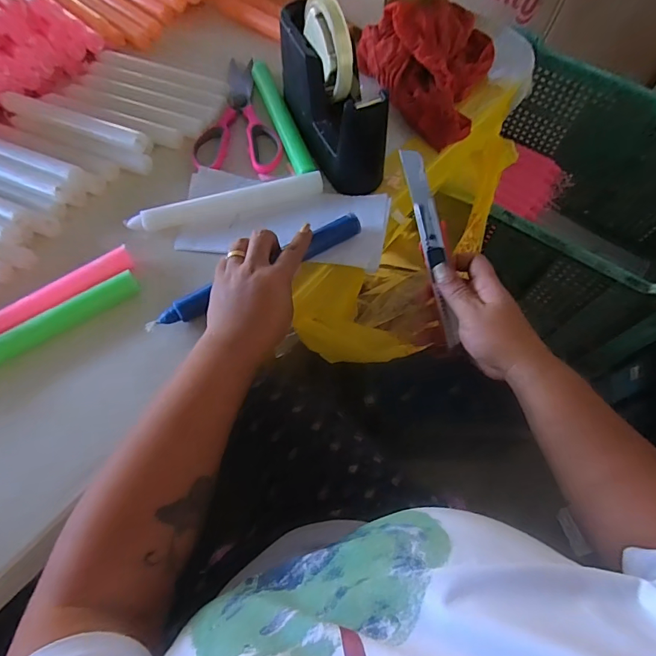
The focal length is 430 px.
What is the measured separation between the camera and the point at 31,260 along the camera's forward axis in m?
0.457

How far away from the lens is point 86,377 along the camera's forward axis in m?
0.394

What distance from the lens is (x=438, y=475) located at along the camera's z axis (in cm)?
96.9

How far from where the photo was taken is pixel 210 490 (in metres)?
0.321

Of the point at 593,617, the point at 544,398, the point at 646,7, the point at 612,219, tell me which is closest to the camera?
the point at 593,617

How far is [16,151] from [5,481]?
372 mm

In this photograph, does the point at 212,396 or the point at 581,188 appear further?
the point at 581,188

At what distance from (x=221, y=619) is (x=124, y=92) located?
601 mm

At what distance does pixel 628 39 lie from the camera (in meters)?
1.292

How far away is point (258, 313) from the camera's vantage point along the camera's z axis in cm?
36.1

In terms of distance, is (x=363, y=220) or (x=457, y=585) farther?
(x=363, y=220)

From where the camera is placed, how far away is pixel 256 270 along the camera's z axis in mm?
374

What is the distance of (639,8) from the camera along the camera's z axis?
4.050ft

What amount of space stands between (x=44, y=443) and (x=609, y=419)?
18.67 inches

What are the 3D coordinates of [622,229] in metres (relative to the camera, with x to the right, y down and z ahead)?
(0.623, -0.205, 0.940)

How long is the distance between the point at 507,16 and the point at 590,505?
5.137 feet

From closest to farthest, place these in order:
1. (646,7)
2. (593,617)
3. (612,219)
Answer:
(593,617) → (612,219) → (646,7)

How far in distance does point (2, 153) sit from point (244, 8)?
15.03 inches

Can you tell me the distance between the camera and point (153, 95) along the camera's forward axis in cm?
55.2

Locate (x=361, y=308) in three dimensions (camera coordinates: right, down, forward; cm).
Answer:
(4.6, -2.5, 59.7)

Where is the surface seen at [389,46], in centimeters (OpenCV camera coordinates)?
(7.6, -34.9, 55.6)

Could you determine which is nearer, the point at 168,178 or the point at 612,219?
the point at 168,178

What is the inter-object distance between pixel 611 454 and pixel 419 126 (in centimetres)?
39.8
